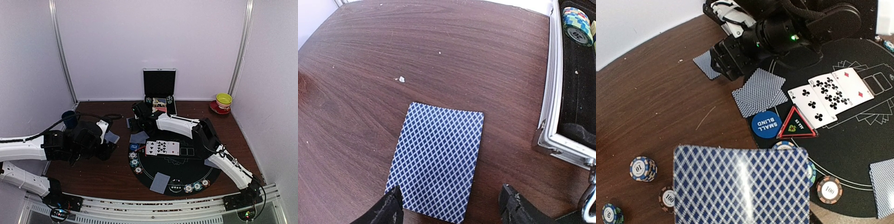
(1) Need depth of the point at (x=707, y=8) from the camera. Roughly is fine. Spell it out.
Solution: ten inches
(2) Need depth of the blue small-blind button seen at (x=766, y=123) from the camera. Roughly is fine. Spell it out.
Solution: eleven inches
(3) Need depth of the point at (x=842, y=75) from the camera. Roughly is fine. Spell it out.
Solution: thirteen inches
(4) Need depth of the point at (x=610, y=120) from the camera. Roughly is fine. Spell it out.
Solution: thirteen inches
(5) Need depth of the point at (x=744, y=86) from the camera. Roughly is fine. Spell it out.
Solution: thirteen inches
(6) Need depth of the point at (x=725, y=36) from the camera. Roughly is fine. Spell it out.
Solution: seventeen inches
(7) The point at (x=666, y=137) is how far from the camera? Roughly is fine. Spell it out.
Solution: twelve inches
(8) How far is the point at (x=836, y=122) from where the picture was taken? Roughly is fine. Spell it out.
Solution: eleven inches
